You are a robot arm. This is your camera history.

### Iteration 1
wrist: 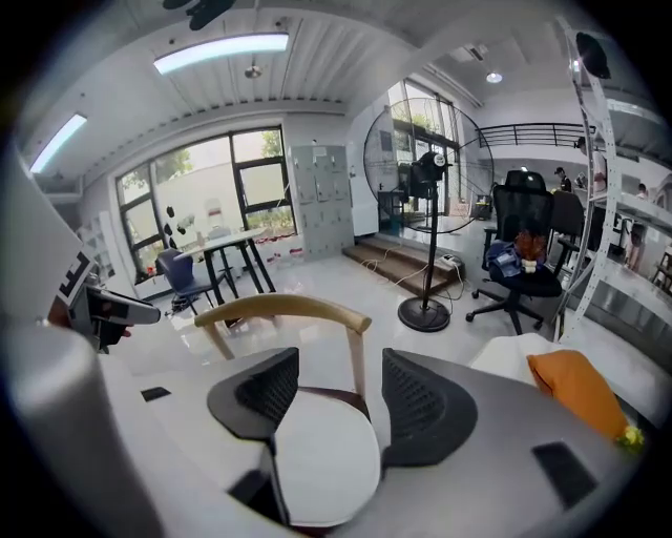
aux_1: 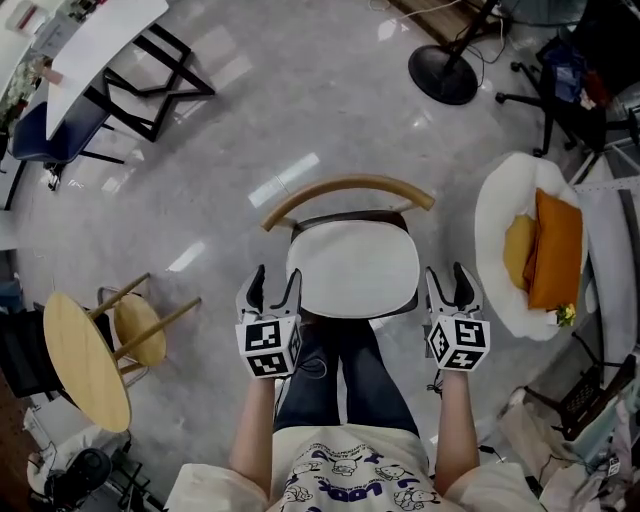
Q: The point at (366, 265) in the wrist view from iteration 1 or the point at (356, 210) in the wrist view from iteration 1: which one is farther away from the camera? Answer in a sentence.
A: Of the pair the point at (366, 265) in the wrist view from iteration 1 and the point at (356, 210) in the wrist view from iteration 1, the one farther out is the point at (356, 210) in the wrist view from iteration 1.

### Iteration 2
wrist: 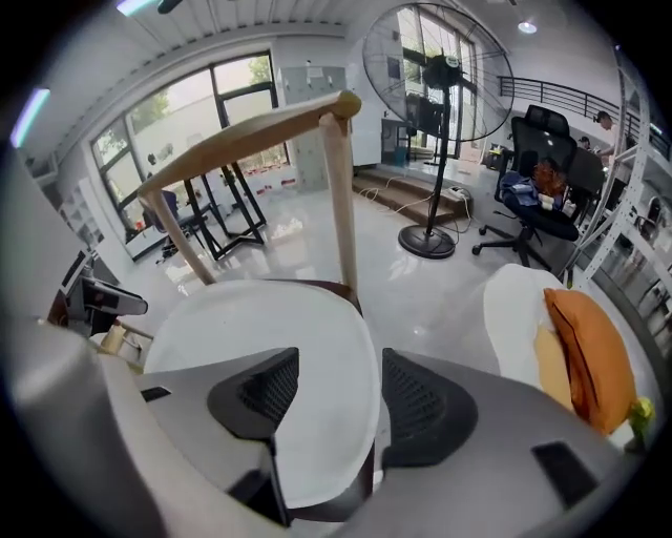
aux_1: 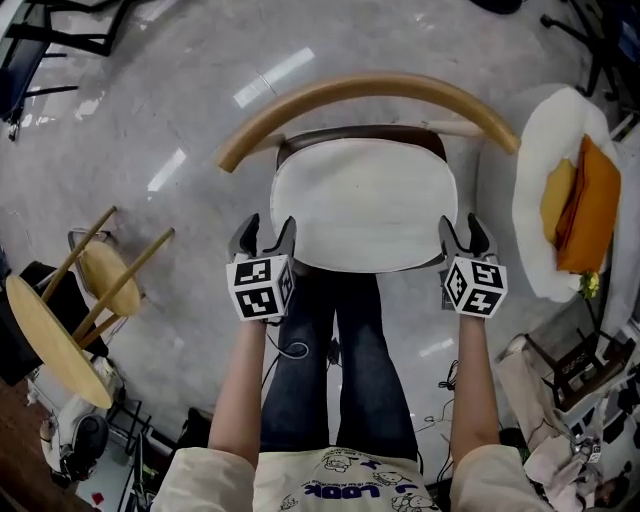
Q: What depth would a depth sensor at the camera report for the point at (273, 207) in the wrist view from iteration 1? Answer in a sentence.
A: The camera is separated from the point at (273, 207) in the wrist view from iteration 1 by 3.14 metres.
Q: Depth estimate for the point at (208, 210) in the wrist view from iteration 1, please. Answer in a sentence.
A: Measured from the camera, the point at (208, 210) in the wrist view from iteration 1 is 2.17 metres away.
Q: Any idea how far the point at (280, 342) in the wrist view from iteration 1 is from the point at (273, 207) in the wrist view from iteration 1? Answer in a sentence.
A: From the point at (280, 342) in the wrist view from iteration 1 to the point at (273, 207) in the wrist view from iteration 1 it is 2.89 metres.
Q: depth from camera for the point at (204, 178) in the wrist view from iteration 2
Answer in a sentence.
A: The point at (204, 178) in the wrist view from iteration 2 lies at roughly 1.11 metres from the camera.
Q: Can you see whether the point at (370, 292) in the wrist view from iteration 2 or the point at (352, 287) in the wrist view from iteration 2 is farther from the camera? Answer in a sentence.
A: Of the point at (370, 292) in the wrist view from iteration 2 and the point at (352, 287) in the wrist view from iteration 2, the one sitting further away is the point at (370, 292) in the wrist view from iteration 2.
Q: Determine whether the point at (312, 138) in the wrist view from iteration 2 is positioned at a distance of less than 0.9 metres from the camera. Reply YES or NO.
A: NO
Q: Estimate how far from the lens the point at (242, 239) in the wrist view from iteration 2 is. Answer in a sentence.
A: Measured from the camera, the point at (242, 239) in the wrist view from iteration 2 is 1.42 metres away.
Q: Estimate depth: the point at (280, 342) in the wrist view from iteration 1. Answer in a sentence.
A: The photo places the point at (280, 342) in the wrist view from iteration 1 at a depth of 1.16 metres.
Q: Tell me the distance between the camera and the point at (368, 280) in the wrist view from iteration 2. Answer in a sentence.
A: The camera depth at the point at (368, 280) in the wrist view from iteration 2 is 0.91 metres.
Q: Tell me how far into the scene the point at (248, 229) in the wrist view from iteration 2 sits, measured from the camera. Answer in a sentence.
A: The depth of the point at (248, 229) in the wrist view from iteration 2 is 1.56 metres.
